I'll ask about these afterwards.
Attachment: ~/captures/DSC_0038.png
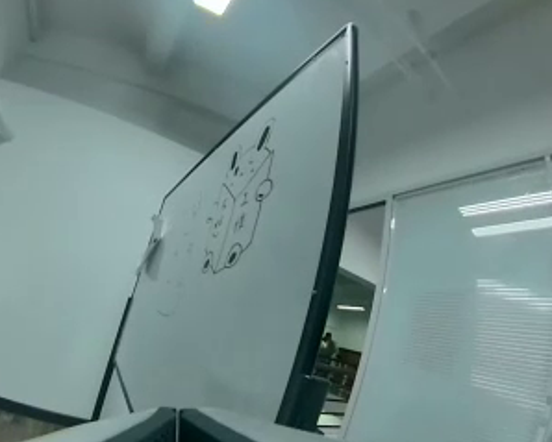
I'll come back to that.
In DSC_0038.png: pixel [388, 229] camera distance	2.23 m
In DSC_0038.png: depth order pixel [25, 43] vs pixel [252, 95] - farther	pixel [252, 95]
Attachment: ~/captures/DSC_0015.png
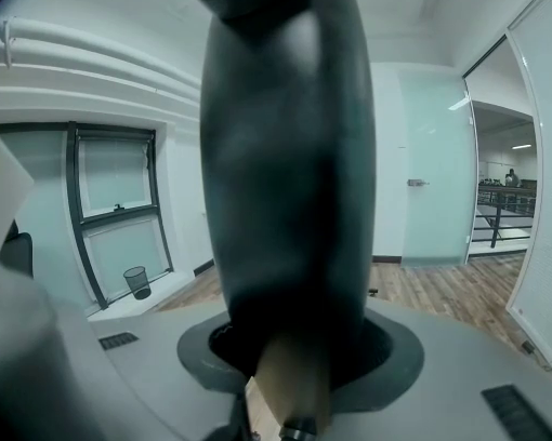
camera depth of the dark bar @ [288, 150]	0.05 m
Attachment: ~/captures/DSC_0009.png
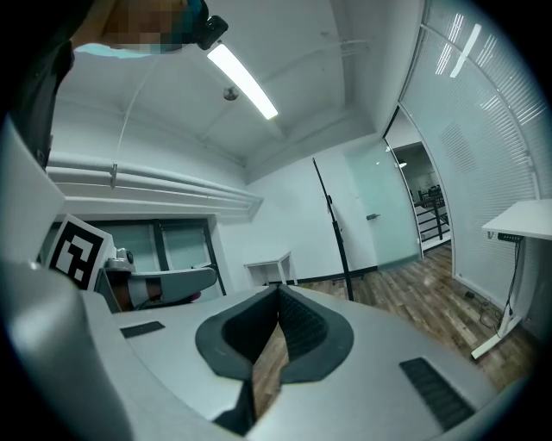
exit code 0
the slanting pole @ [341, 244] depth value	0.97 m
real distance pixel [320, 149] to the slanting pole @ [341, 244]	2.29 m
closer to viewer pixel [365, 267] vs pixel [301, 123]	pixel [365, 267]
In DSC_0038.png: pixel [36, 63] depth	1.83 m
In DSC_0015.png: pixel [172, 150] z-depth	1.59 m
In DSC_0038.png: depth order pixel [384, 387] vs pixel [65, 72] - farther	pixel [65, 72]
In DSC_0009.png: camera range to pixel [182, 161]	1.80 m
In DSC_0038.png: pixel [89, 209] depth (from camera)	1.82 m
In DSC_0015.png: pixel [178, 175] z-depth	1.73 m
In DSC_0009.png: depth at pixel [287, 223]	2.78 m
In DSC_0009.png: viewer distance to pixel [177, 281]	0.11 m
